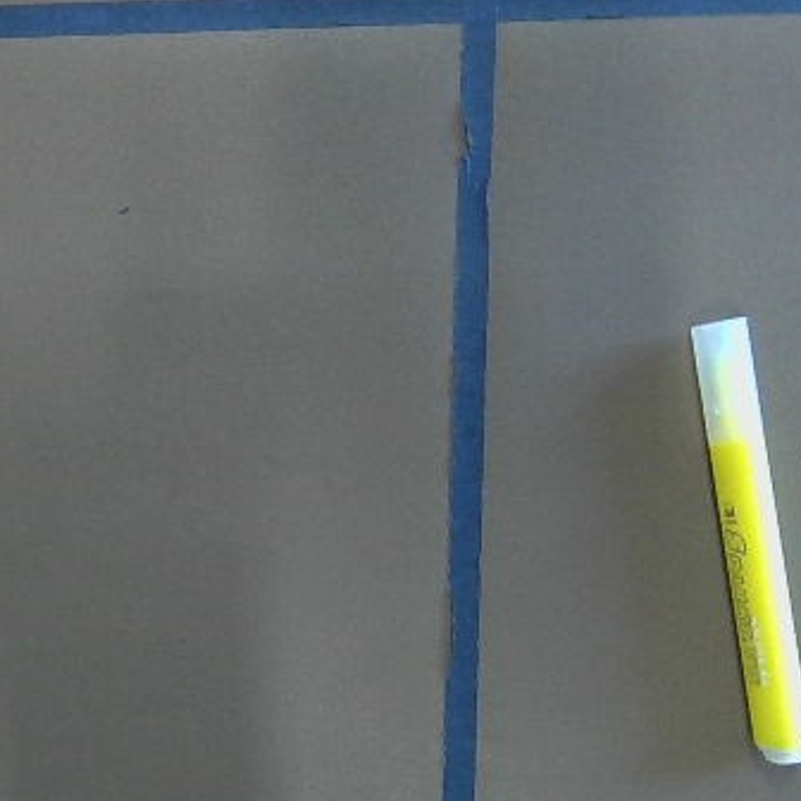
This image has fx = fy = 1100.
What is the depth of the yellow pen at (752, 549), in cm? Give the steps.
True size ≈ 13.3 cm
Edges: (717, 323), (786, 764)
Size in pixels = √((786 − 717)² + (764 − 323)²) = 446 px
Depth = focal length × true size / size in pixels = 1100 × 13.3 / 446 = 32.8 cm
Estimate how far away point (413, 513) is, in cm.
34.6
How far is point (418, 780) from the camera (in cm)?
35.0
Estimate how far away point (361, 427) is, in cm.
34.6
